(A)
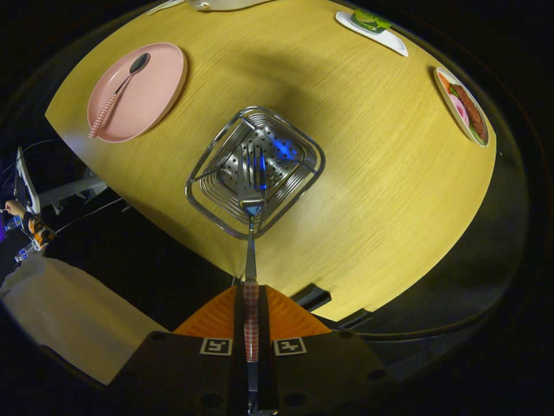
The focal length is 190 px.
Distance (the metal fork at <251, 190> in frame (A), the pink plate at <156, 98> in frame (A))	0.201 m
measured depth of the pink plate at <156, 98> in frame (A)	0.172 m
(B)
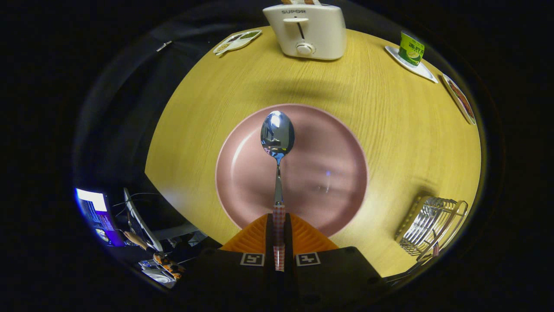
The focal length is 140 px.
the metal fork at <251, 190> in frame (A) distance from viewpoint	0.171 m
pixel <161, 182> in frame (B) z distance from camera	0.299 m
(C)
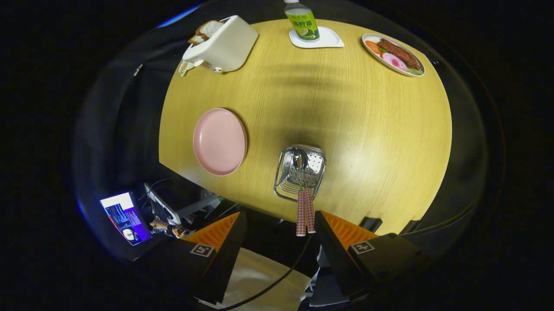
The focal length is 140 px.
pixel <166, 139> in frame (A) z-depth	0.197 m
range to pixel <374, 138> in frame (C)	0.243 m
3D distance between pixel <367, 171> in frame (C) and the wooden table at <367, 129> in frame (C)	0.101 m
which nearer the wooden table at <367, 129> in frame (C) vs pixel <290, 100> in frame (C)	the wooden table at <367, 129> in frame (C)
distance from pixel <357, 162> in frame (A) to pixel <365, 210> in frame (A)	0.068 m
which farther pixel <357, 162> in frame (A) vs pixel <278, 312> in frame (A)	pixel <357, 162> in frame (A)
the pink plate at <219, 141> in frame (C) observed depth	0.384 m
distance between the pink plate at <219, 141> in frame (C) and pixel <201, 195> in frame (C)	1.228 m
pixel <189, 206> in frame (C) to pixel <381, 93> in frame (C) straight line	1.549 m
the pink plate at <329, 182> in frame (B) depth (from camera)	0.171 m
